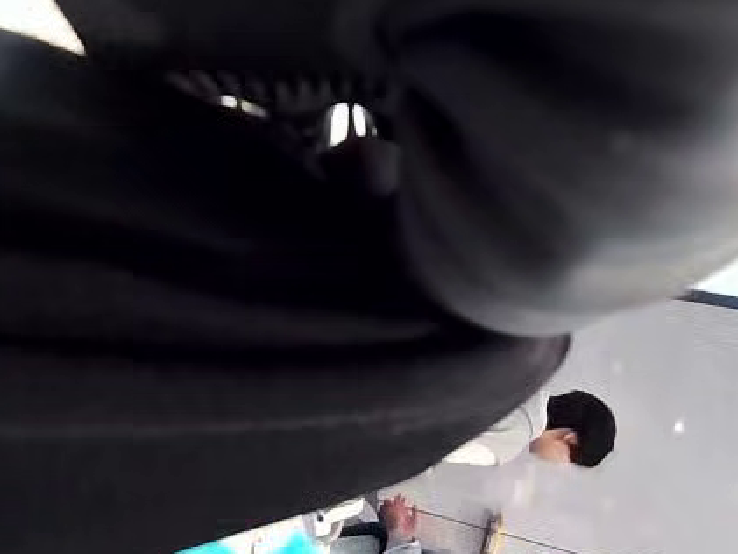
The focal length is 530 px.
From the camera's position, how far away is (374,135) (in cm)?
7.3

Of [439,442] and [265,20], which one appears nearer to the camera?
[265,20]

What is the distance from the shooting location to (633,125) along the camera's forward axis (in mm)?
50

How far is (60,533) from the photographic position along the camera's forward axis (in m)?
0.064

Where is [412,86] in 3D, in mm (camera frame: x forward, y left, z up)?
(60, -5, 20)

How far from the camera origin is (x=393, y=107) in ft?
0.212

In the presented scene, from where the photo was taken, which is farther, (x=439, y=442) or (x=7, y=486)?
(x=439, y=442)

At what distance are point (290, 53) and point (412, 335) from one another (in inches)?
1.52

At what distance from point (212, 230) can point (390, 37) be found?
32 millimetres

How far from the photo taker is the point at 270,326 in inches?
2.82

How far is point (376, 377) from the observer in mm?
74

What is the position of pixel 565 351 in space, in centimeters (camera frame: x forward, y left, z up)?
(8.7, -3.2, -1.3)

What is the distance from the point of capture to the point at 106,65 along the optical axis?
0.070m

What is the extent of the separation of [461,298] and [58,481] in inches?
2.21

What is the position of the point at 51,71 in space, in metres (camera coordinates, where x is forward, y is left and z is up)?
(0.069, 0.039, 0.025)

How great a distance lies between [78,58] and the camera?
7.1cm

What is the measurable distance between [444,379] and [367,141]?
0.114 feet

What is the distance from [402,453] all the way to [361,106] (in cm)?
5.0

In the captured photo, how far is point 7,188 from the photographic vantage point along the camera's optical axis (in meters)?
0.066

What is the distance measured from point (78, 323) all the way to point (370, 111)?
4.5 cm
